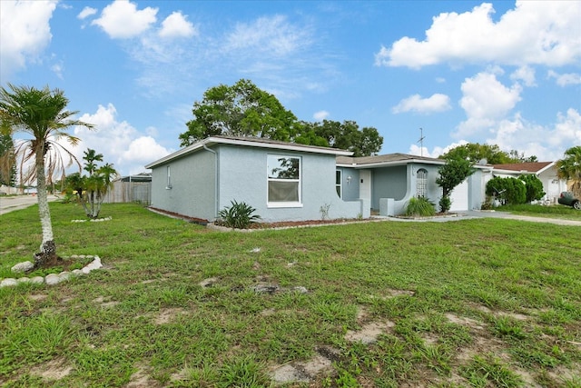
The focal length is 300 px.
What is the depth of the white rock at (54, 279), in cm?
387.9
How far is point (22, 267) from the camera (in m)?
4.25
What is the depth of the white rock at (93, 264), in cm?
449.2
